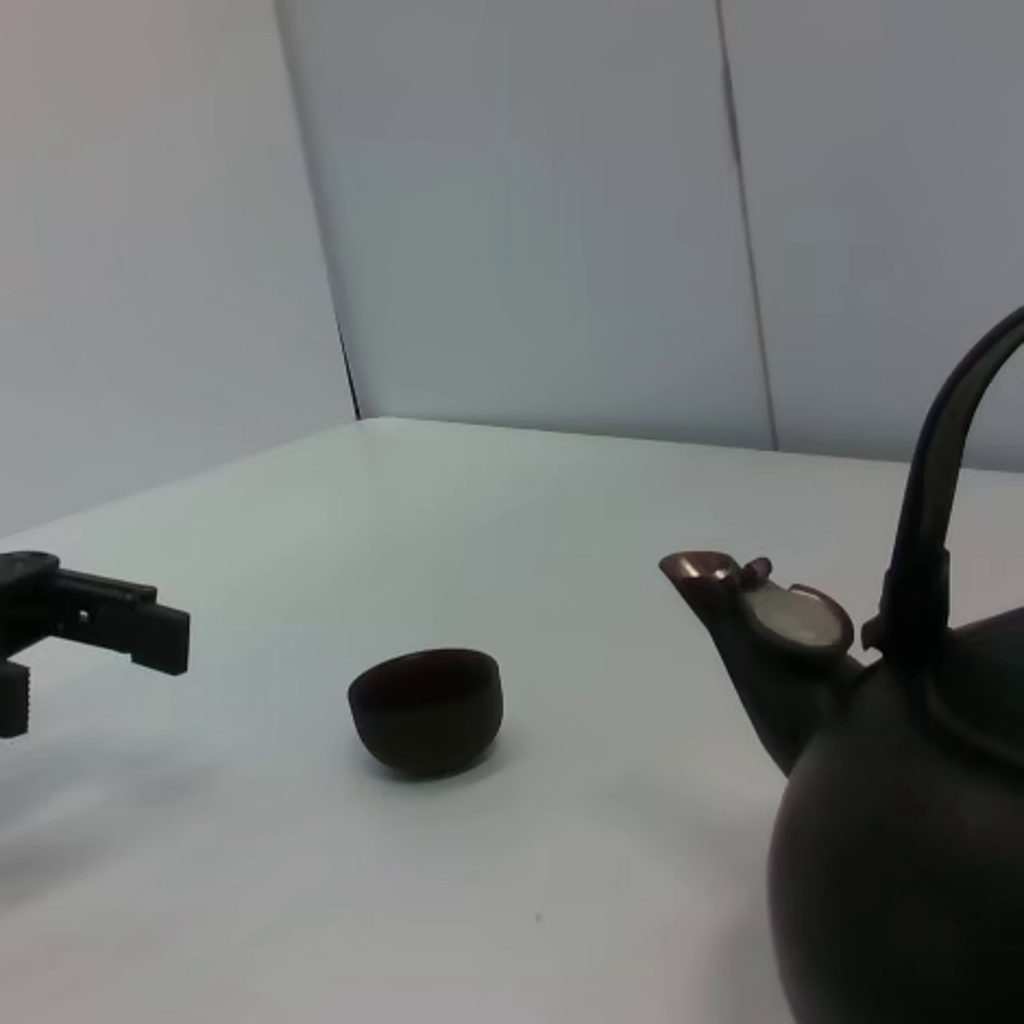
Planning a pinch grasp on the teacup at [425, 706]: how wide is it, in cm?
Best guess: 4.8 centimetres.
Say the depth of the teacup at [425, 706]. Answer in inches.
Approximately 16.7 inches.
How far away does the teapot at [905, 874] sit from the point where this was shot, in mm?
Around 206 millimetres.
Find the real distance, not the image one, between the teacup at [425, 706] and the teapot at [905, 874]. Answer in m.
~0.226 metres
